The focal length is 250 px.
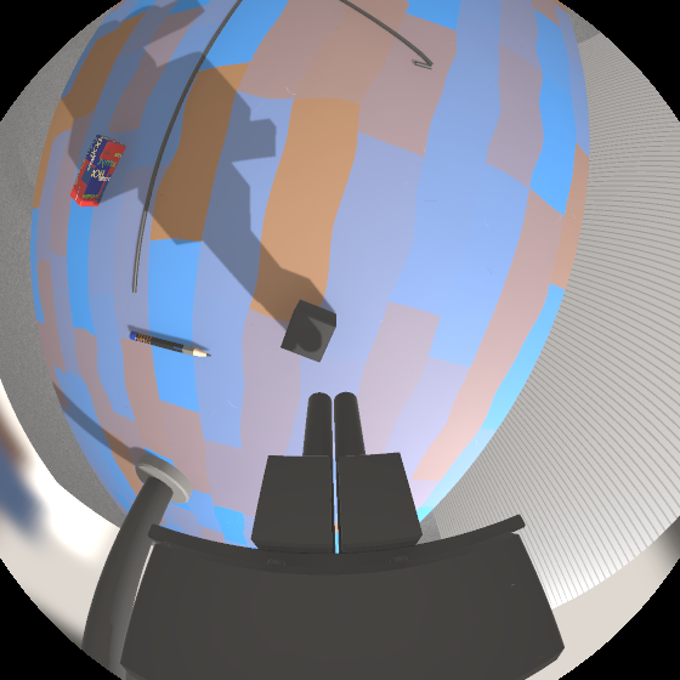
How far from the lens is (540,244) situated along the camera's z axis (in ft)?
0.502

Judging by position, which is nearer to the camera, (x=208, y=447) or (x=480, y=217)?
(x=480, y=217)

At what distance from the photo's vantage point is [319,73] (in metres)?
0.105

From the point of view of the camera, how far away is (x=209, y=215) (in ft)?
0.477

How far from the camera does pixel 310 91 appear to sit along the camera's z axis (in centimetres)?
11.2

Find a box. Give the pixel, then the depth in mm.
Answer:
(107, 179), 117 mm

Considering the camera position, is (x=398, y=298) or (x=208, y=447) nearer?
(x=398, y=298)

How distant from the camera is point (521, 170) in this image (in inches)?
5.11

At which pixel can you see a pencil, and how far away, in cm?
[166, 344], 17.5 cm

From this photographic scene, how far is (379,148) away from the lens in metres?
0.131

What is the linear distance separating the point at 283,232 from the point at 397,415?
17.6 cm

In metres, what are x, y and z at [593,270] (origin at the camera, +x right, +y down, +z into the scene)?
(0.520, -0.143, 0.313)

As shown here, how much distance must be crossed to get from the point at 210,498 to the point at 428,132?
46.9cm

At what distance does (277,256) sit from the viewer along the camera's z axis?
0.524ft

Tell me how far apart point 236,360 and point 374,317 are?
0.371 ft

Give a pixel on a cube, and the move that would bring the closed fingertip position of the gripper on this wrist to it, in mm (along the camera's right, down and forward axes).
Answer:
(310, 330), offset (-14, -41, 13)

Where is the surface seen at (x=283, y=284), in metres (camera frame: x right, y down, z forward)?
(-0.039, -0.038, 0.167)

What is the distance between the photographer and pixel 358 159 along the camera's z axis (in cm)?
13.5

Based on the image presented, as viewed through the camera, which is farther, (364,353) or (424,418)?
(424,418)

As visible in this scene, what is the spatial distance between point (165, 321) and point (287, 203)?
13.6cm
